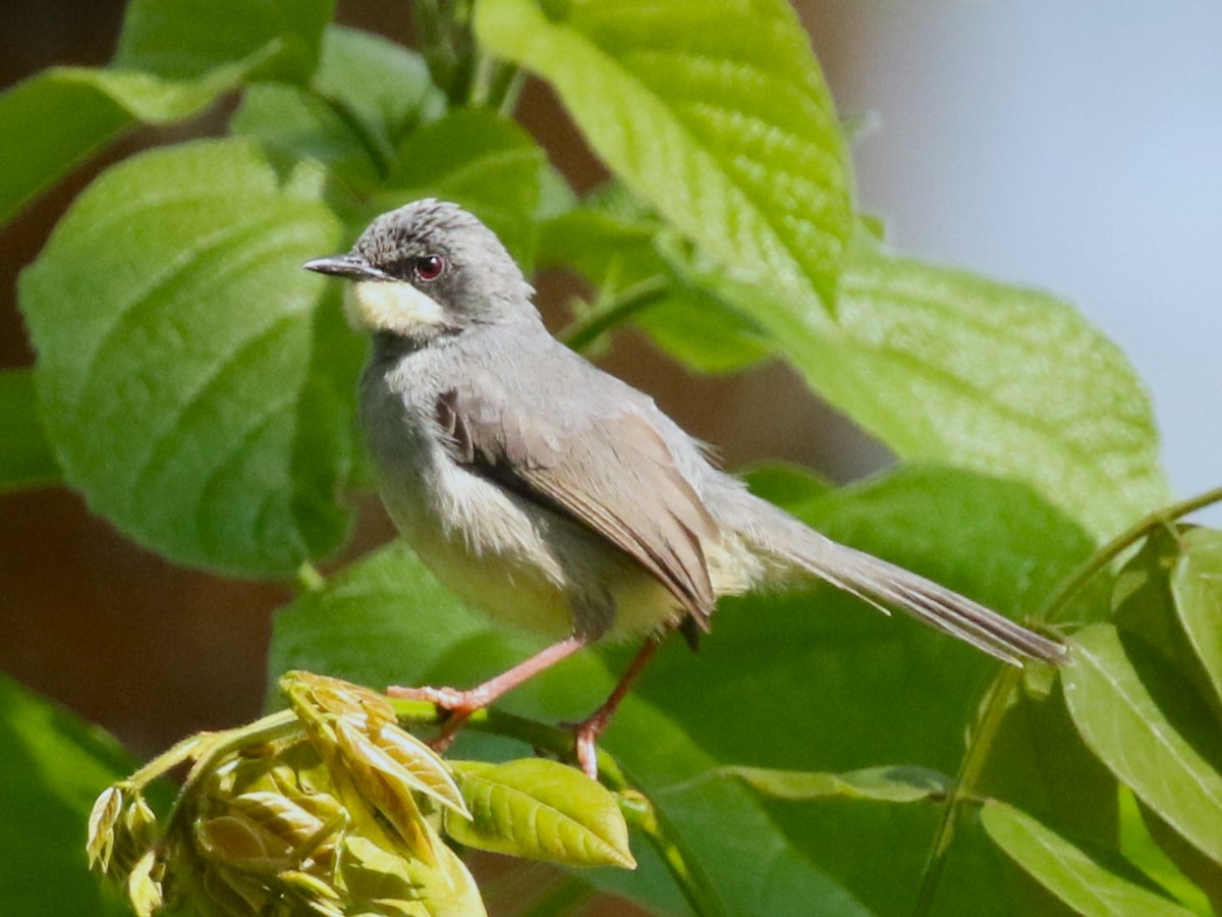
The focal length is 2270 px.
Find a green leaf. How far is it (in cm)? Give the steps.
Position in the image: (978, 381)
Opposite edges: (696, 271), (1161, 470)
Size in the image = √((1161 − 696)² + (470 − 271)²) = 506 px
Actual size ≈ 7.5 cm
Depth = focal length × actual size / size in the image = 2270 × 7.5 / 506 = 33.6 cm
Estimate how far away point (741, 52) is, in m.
0.307
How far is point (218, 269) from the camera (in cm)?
31.6
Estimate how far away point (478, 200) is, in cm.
33.0
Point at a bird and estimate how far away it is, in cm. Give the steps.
Position in the image: (567, 473)
Opposite edges: (304, 265), (1056, 662)
Size in the image = √((1056 − 304)² + (662 − 265)²) = 850 px
Actual size ≈ 11.6 cm
Depth = focal length × actual size / size in the image = 2270 × 11.6 / 850 = 31.0 cm
